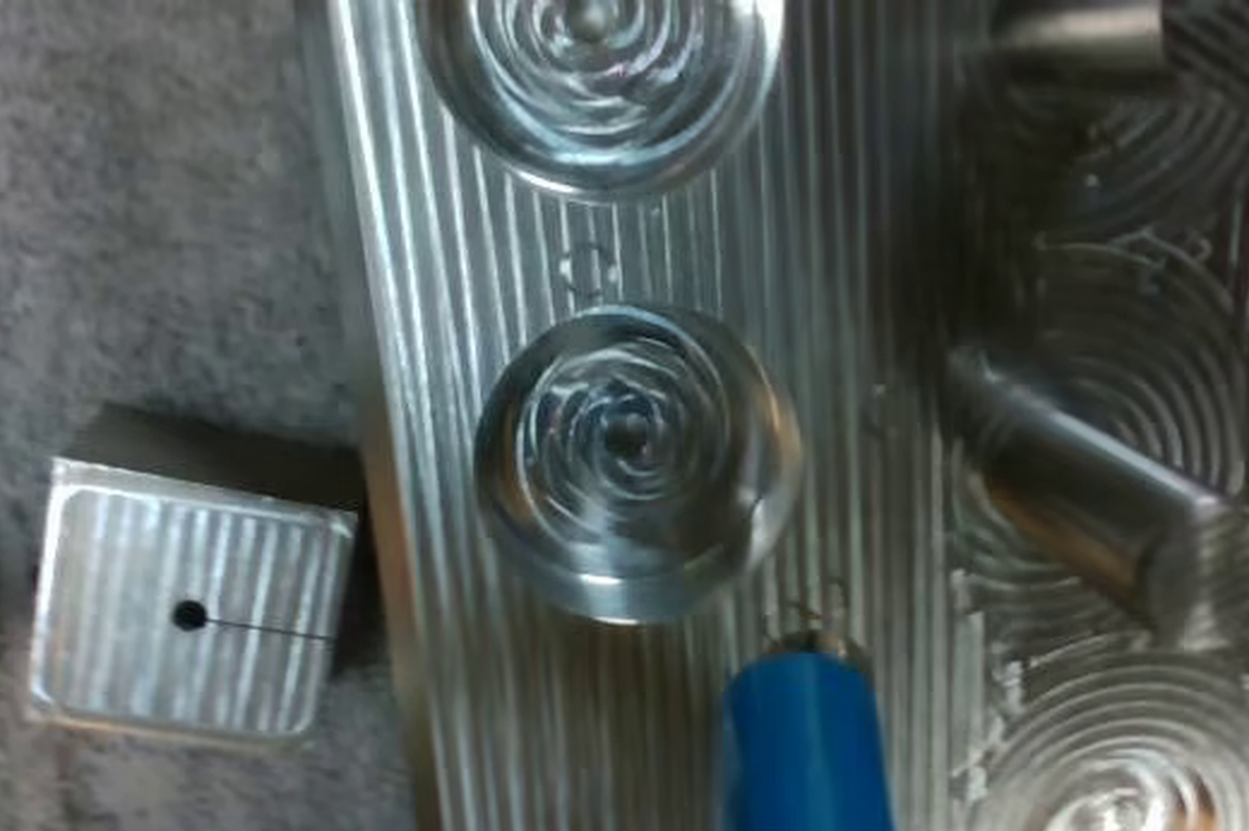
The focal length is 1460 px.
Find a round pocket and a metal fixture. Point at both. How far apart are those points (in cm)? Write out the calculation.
Round pocket: at (637, 459), depth: about 18.8 cm
Metal fixture: at (423, 363), depth: about 17.3 cm
Difference across the image: about 2.6 cm
Depth difference = 18.8 - 17.3 = 1.5 cm
Total distance = sqrt(difference across the image^2 + depth difference^2) = sqrt(2.6^2 + 1.5^2) = 3.0 cm
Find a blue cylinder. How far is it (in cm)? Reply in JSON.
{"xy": [815, 820], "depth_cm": 11.9}
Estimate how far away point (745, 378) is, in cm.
18.2
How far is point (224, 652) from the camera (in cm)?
20.9
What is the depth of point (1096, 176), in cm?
18.0
